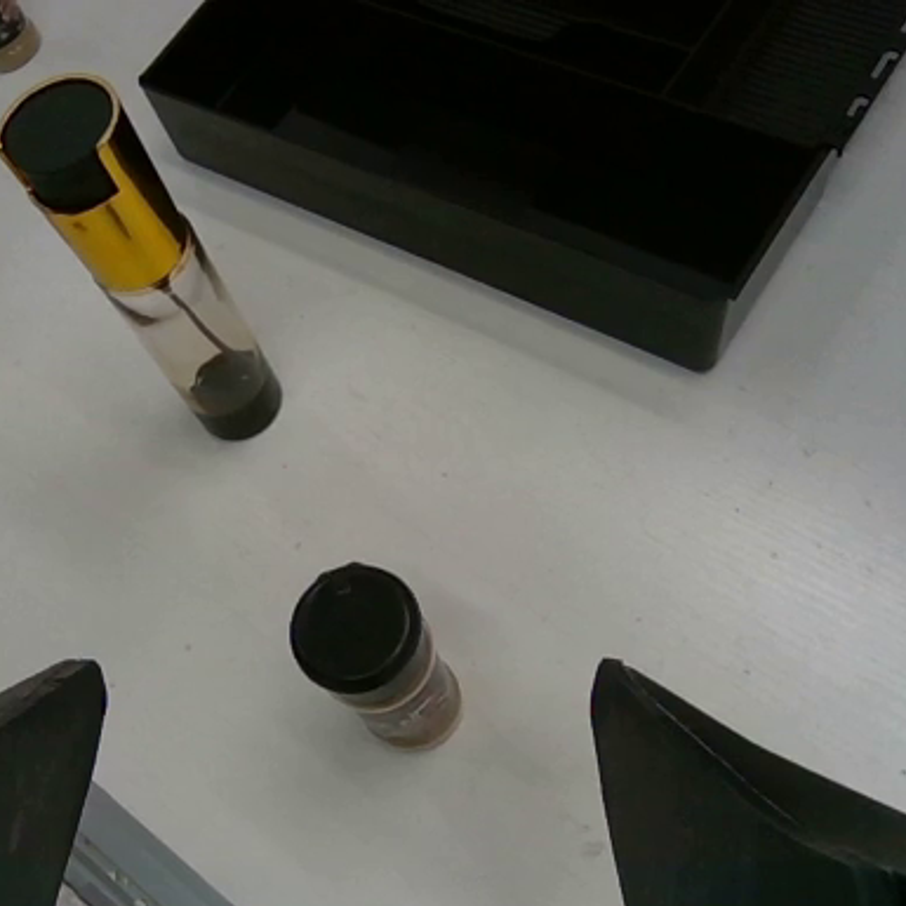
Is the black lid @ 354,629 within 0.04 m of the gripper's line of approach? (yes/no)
no
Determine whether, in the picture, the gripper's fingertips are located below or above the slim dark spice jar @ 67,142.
below
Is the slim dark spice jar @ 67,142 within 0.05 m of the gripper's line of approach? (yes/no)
no
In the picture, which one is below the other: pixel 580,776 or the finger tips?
pixel 580,776
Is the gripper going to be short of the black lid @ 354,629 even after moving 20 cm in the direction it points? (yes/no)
no
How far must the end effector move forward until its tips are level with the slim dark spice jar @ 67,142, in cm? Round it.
20
